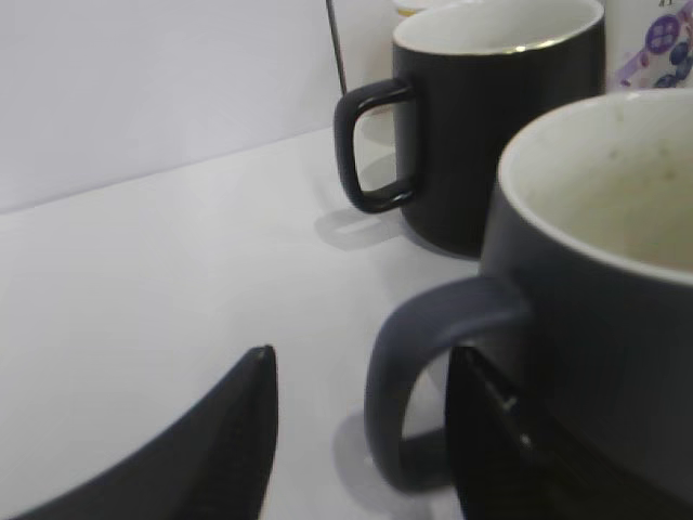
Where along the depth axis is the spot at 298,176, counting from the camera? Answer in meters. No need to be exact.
0.32 meters
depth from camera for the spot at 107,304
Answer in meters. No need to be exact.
0.24 meters
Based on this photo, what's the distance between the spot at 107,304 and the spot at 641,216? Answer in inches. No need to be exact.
8 inches
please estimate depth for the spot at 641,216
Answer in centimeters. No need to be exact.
16 centimeters
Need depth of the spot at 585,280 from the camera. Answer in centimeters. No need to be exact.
10 centimeters
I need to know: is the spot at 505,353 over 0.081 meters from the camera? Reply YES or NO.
YES
